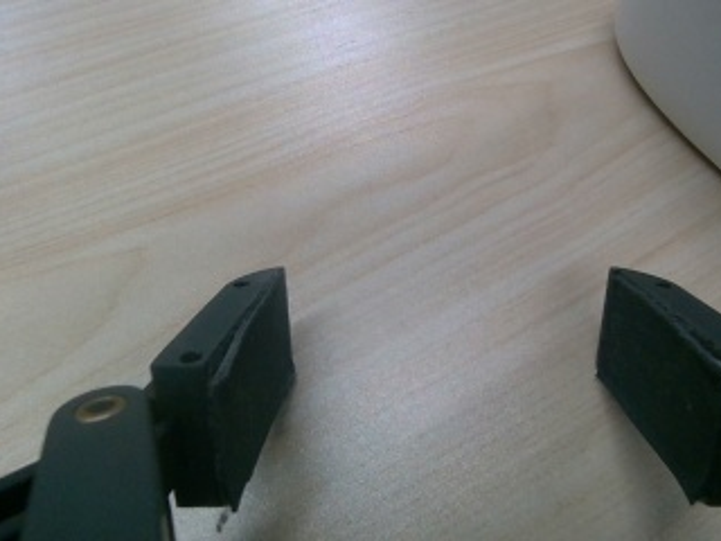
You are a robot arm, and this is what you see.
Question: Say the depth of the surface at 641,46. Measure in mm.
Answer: 150mm

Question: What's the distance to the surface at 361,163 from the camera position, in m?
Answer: 0.144m

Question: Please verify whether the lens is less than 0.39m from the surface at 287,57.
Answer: yes

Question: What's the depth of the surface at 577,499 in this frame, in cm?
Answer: 9.7cm

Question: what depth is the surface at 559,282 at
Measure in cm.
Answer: 12.2cm

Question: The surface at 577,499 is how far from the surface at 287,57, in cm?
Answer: 15.6cm

